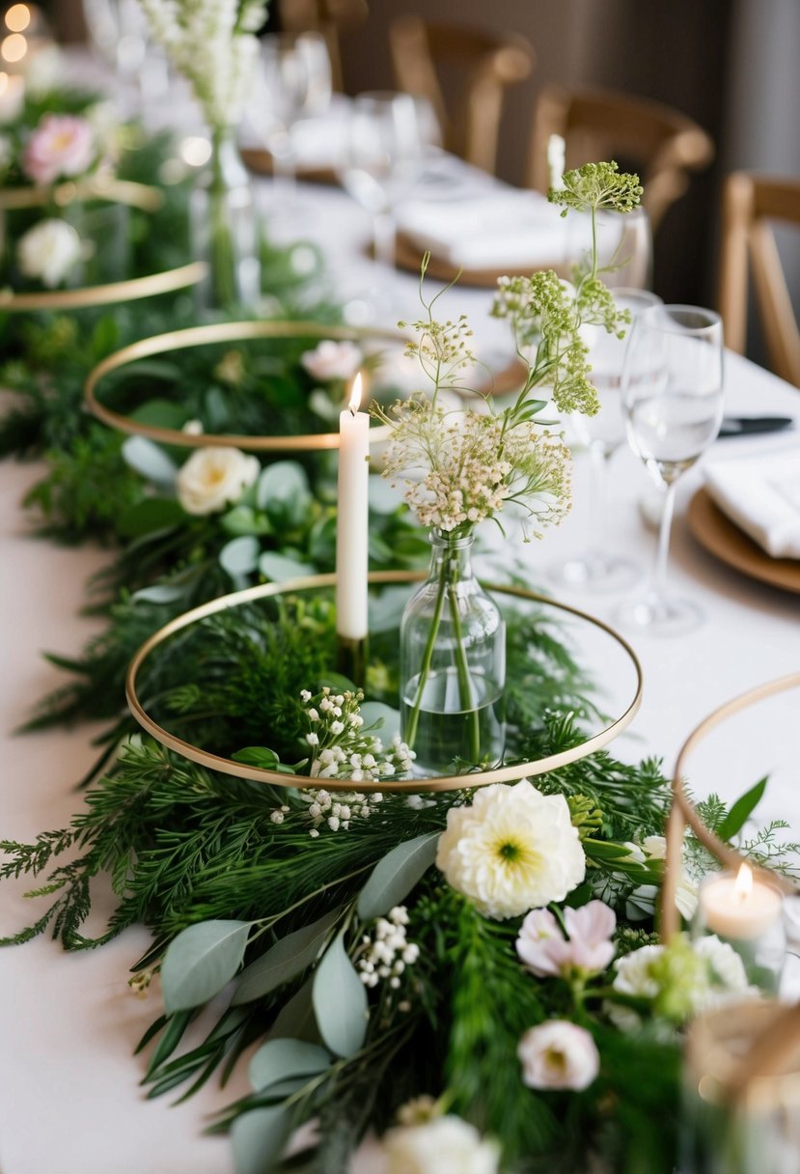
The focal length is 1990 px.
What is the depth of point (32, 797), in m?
1.172
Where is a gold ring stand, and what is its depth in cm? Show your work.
Location: (382, 782)
Edge pixels: (125, 684), (632, 715)
Span in pixels = sqrt((632 - 125)^2 + (715 - 684)^2) = 508 px
Actual span: about 26.4 cm
Distance = focal length * actual span / span in pixels = 1990 * 26.4 / 508 = 103.4 cm
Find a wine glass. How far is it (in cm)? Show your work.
Location: (671, 430)
Edge pixels: (657, 634), (678, 305)
Span in pixels = sqrt((678 - 657)^2 + (634 - 305)^2) = 330 px
Actual span: about 20.8 cm
Distance = focal length * actual span / span in pixels = 1990 * 20.8 / 330 = 125.4 cm
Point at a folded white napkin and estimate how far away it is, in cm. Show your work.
Location: (488, 230)
Edge pixels: (398, 222), (566, 237)
Span in pixels = sqrt((566 - 398)^2 + (237 - 222)^2) = 169 px
Actual span: about 18.1 cm
Distance = focal length * actual span / span in pixels = 1990 * 18.1 / 169 = 213.1 cm
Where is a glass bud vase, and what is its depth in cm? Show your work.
Location: (452, 664)
Edge pixels: (447, 533), (452, 772)
Span in pixels = sqrt((452 - 447)^2 + (772 - 533)^2) = 239 px
Actual span: about 13.3 cm
Distance = focal length * actual span / span in pixels = 1990 * 13.3 / 239 = 110.7 cm
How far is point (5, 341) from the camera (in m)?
1.912
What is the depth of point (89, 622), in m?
1.383
